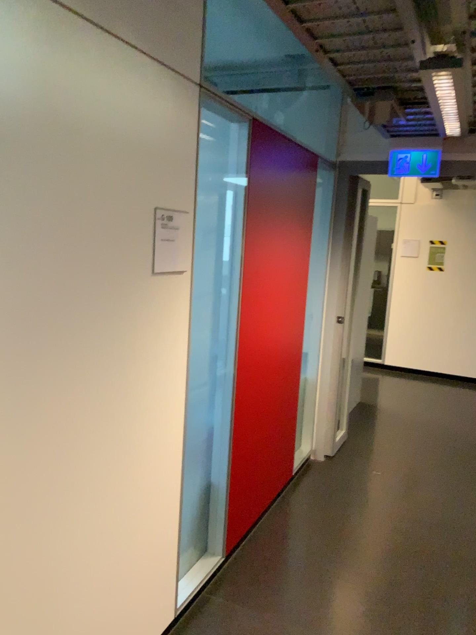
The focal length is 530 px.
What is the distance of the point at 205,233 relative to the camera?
93.0 inches

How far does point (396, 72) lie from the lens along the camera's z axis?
214 centimetres

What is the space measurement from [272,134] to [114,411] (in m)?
1.69

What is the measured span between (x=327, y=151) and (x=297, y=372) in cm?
156

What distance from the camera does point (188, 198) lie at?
1.86 m

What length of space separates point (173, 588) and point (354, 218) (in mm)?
2947

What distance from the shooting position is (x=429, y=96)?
7.79ft

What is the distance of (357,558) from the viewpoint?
9.06 ft

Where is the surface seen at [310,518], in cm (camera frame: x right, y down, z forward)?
(43, 123, 313)

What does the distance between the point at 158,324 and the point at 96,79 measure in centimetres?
79

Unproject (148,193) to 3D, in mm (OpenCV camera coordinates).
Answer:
(-278, -369, 1671)

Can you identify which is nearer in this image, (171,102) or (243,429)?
(171,102)

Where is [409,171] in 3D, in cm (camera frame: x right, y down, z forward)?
(115, -93, 355)

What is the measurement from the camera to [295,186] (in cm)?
287

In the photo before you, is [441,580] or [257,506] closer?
[441,580]

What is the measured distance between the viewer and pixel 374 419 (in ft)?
15.9

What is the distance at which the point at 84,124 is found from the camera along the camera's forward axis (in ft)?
4.46

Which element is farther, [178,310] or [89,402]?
[178,310]

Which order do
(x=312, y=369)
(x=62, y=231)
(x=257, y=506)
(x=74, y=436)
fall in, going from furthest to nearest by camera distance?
1. (x=312, y=369)
2. (x=257, y=506)
3. (x=74, y=436)
4. (x=62, y=231)

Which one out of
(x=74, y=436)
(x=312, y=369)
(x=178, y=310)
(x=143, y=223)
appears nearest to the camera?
(x=74, y=436)

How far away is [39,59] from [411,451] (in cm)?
388

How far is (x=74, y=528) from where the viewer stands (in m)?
1.51

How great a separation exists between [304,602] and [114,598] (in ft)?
3.46
